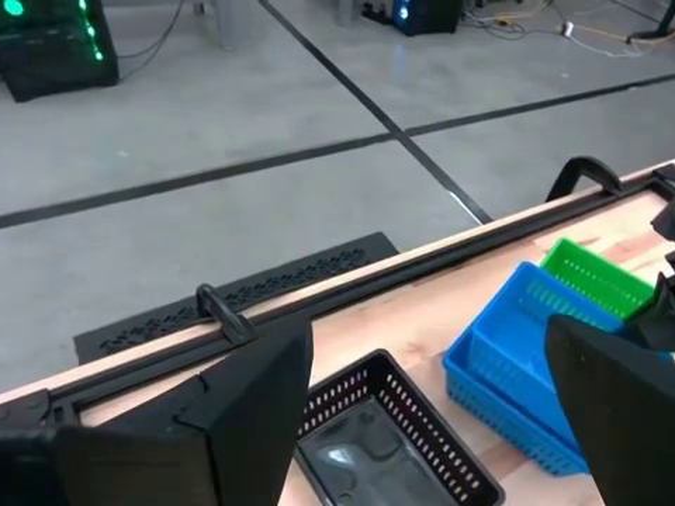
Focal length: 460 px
Query: How far must I translate sideways so my jaws align with the blue basket at [518, 427]? A rough figure will do.
Result: Should be 101 mm right.
Query: From this vantage point, how far off is the blue basket at [518, 427]? A rough figure will do.
Result: I'd estimate 388 mm.
Query: In the image seen by the wrist camera, must the arm shift upward or downward to aim at the blue basket at [518, 427]?
Result: The answer is down.
